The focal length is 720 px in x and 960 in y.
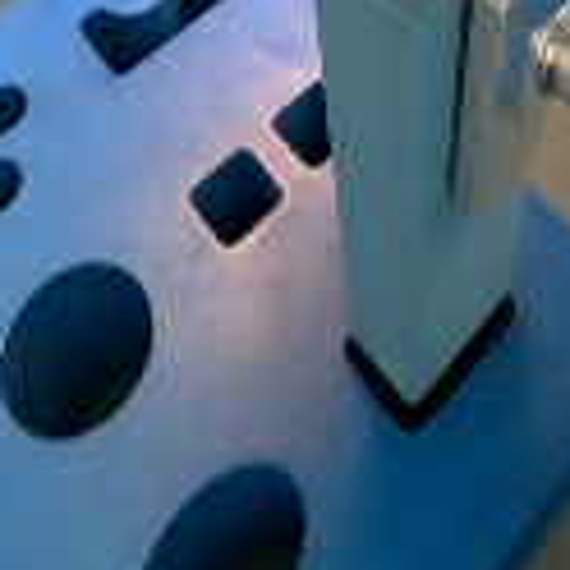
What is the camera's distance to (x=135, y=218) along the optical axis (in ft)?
0.744

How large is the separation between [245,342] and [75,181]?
7.4 centimetres

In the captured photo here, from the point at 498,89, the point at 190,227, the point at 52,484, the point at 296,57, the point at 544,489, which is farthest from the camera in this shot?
the point at 296,57

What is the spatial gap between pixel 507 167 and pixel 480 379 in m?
0.060

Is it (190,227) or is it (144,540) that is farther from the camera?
(190,227)

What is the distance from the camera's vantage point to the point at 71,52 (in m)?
0.264

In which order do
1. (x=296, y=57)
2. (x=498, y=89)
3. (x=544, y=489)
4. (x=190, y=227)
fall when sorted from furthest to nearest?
(x=296, y=57)
(x=190, y=227)
(x=544, y=489)
(x=498, y=89)

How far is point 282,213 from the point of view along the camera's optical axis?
21.9 centimetres

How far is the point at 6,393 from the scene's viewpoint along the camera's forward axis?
0.211 m

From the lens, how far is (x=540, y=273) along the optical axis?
197 mm

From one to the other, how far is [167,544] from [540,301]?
10.9 centimetres

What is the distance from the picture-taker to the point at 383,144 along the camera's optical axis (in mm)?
135

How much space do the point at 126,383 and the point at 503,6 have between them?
0.583 ft

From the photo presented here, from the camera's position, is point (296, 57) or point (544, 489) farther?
point (296, 57)

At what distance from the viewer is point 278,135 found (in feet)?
0.789

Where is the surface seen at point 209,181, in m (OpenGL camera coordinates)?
(-0.023, 0.025, -0.232)

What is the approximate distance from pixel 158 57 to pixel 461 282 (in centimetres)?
13.5

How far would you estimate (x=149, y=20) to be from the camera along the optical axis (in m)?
0.271

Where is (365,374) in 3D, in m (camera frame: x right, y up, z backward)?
(0.022, -0.018, -0.198)

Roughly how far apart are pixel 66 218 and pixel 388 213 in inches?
4.80

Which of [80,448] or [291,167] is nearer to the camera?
[80,448]

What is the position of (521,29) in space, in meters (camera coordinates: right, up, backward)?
(0.038, 0.031, -0.112)

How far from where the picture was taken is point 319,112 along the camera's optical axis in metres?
0.249
